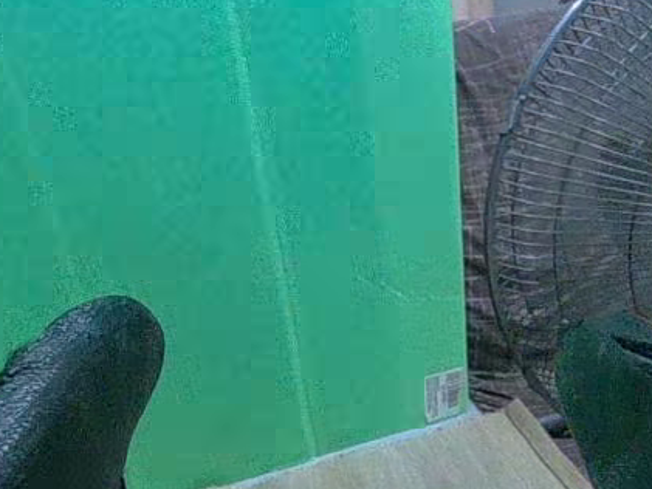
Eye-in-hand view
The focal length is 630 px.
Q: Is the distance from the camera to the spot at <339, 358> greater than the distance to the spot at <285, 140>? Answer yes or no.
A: Yes
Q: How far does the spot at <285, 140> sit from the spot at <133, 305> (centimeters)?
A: 18.3 centimetres
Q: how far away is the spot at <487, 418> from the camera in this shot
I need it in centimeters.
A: 32.8 centimetres
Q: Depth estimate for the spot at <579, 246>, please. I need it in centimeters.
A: 51.0 centimetres
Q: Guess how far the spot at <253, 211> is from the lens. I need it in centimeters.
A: 27.3 centimetres
